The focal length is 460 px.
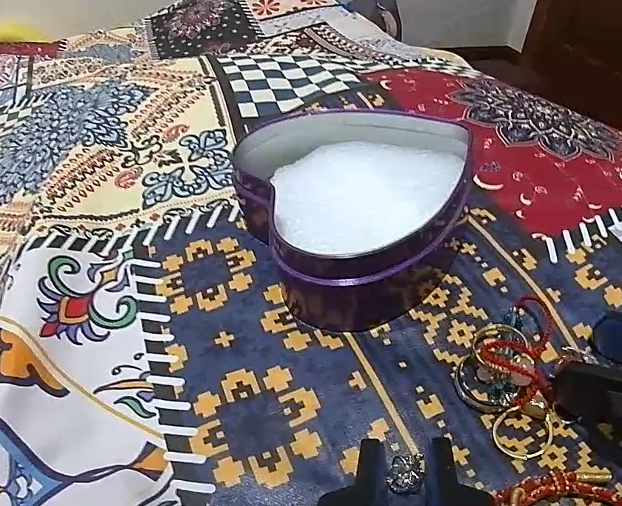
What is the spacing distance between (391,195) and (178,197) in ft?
0.34

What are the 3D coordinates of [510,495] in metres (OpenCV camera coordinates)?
(0.053, 0.066, 0.103)

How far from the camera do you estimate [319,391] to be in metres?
0.14

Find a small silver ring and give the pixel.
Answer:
[405,474]

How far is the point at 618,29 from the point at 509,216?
181.5 centimetres

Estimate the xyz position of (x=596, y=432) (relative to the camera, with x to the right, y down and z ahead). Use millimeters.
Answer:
(89, 55, 114)

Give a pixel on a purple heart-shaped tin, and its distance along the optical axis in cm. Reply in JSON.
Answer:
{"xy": [363, 275], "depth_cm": 14.1}

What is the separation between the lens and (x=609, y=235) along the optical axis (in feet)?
0.56

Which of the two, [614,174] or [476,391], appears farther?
[614,174]

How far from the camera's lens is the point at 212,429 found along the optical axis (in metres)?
0.13

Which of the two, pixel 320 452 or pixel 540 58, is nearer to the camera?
pixel 320 452

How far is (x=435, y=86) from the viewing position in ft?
0.93

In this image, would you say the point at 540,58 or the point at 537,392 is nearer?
the point at 537,392

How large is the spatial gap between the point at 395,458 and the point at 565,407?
57 mm

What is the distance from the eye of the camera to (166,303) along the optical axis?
17.3 cm

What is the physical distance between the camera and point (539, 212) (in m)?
0.19

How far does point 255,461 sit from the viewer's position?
4.83 inches

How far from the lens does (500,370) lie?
0.14 m

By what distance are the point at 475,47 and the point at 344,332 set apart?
6.984 ft
